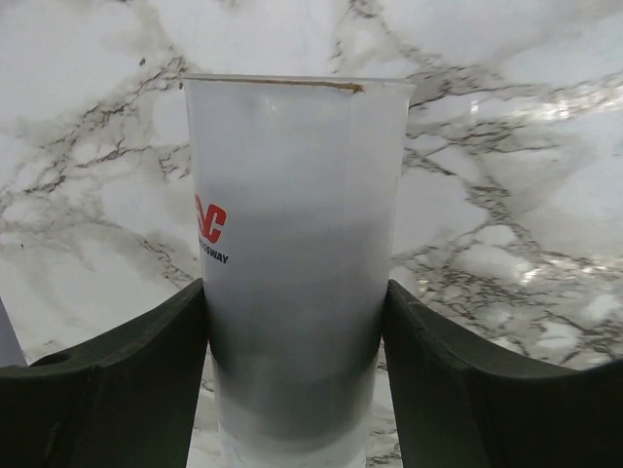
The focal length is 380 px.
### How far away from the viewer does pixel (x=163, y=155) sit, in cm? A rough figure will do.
20 cm

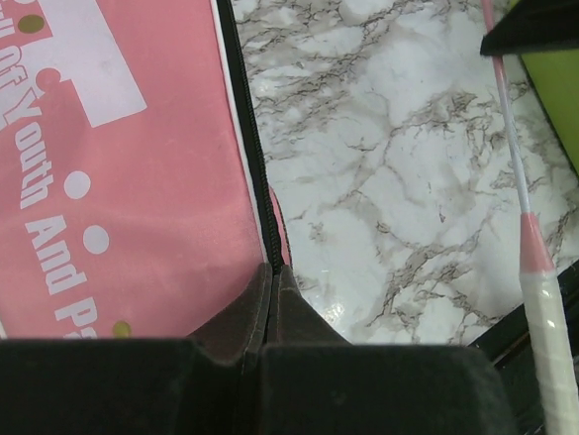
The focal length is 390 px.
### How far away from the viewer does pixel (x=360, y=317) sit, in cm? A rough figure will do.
29 cm

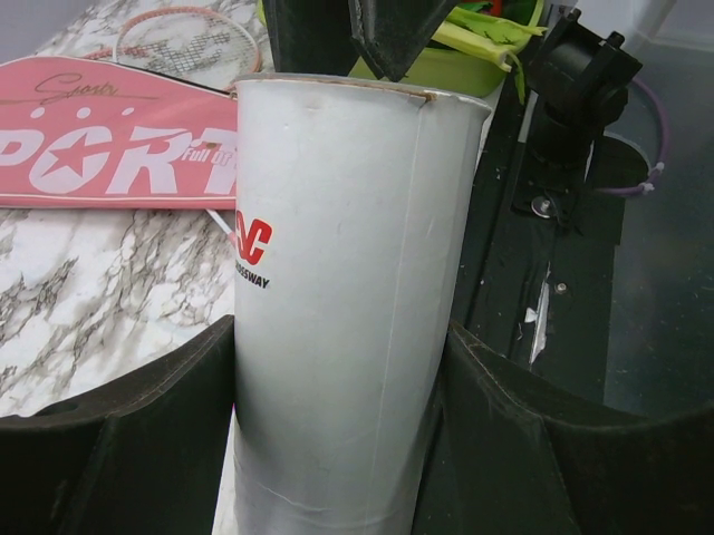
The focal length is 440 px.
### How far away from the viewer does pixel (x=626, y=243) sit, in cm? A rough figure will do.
44 cm

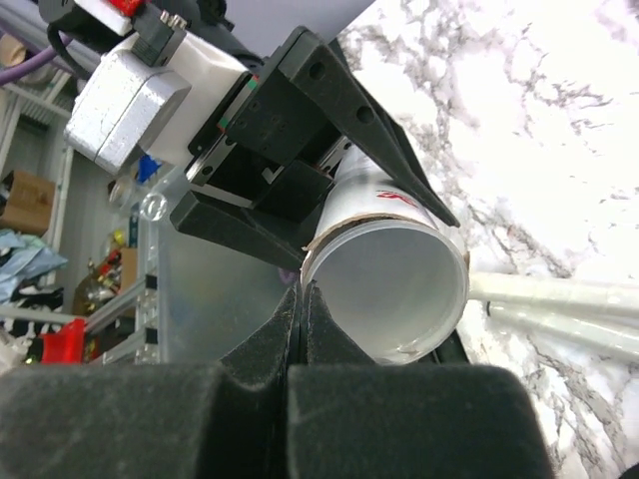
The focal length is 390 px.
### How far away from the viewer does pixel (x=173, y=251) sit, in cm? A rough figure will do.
81 cm

